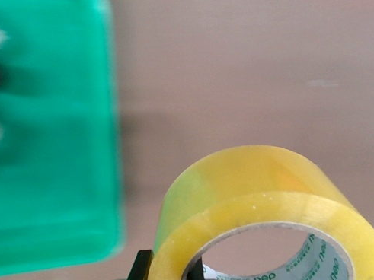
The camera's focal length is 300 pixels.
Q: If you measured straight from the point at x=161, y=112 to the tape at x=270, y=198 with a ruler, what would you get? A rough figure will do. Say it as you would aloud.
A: Twenty-six centimetres
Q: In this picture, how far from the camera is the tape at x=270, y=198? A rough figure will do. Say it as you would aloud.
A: Eleven centimetres
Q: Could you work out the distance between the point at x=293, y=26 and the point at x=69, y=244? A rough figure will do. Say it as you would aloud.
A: Thirty-nine centimetres
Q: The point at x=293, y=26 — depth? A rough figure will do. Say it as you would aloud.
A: Thirty-six centimetres
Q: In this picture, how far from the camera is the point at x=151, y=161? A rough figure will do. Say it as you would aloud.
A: Thirty-eight centimetres
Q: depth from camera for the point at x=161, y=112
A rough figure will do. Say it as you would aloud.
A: Thirty-six centimetres
